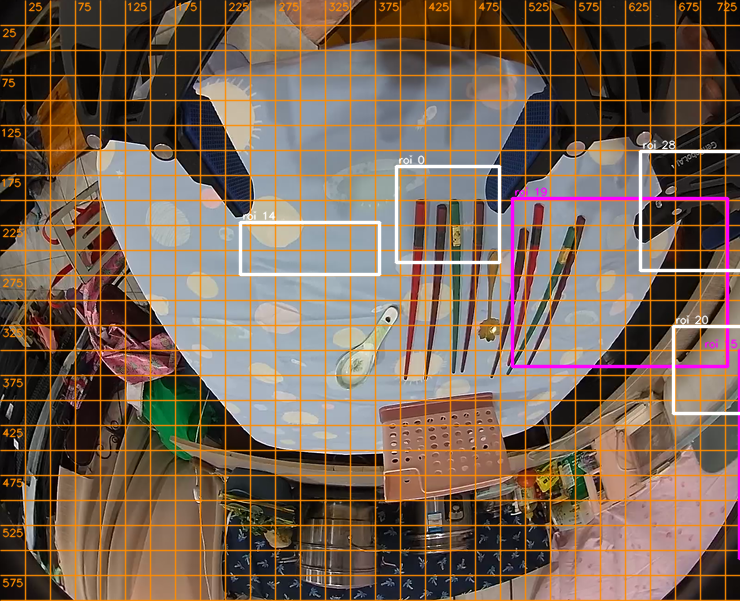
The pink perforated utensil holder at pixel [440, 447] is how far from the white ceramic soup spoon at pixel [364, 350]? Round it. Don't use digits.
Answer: Nineteen centimetres
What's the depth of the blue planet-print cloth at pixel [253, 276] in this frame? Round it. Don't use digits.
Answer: Twenty-five centimetres
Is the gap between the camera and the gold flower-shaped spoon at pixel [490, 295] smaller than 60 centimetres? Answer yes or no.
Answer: Yes
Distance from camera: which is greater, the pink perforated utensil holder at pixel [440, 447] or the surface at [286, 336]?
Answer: The pink perforated utensil holder at pixel [440, 447]
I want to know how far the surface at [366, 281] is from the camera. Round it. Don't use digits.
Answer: Twenty-six centimetres
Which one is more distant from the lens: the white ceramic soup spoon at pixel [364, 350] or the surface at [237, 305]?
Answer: The white ceramic soup spoon at pixel [364, 350]
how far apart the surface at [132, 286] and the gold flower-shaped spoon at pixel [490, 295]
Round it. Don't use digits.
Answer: One hundred fifty-two centimetres
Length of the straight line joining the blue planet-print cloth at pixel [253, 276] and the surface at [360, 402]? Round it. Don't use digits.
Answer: Twenty-five centimetres
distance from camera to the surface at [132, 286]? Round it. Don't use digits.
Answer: One hundred seven centimetres
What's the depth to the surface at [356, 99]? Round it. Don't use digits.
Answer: Sixteen centimetres
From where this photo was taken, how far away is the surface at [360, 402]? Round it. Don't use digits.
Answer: Forty centimetres
